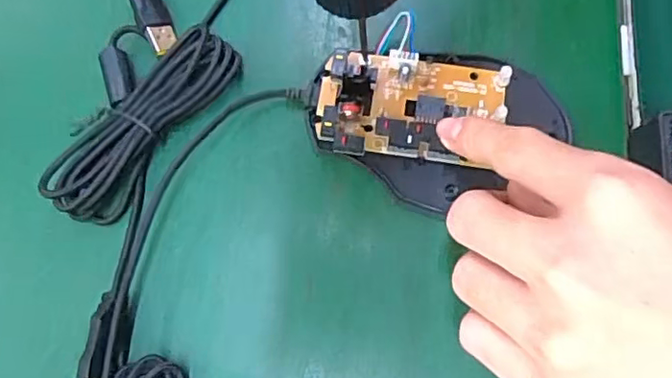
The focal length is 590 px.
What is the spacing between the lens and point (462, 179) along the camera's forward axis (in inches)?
9.88

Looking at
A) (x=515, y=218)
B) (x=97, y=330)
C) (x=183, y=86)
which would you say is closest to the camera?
(x=515, y=218)

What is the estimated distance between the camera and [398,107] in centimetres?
25.6

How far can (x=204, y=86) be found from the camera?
25.8 cm

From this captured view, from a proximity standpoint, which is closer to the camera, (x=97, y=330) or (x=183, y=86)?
(x=97, y=330)

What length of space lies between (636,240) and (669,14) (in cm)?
17.8

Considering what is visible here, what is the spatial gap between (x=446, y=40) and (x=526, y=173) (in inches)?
3.96

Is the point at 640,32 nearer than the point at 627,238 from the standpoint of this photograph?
No

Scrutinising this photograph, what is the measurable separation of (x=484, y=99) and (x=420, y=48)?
0.038m

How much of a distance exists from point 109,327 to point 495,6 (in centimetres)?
21.8

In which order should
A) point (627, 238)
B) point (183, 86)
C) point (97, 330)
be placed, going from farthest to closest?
point (183, 86), point (97, 330), point (627, 238)

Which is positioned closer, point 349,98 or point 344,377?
point 344,377

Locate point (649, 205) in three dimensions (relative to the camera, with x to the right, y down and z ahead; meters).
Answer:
(0.083, 0.004, 0.156)

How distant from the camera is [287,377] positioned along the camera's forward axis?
235 mm

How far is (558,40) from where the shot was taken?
0.270m

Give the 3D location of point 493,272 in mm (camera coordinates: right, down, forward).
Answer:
(51, 27, 190)

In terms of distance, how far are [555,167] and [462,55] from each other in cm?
10.3

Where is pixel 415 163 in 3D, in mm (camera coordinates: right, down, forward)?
(34, -11, 253)

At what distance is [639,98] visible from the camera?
0.263 m

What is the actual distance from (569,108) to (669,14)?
0.245ft

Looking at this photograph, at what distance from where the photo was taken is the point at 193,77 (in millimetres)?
258

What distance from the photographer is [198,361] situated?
23.7 centimetres

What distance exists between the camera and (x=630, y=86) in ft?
0.879
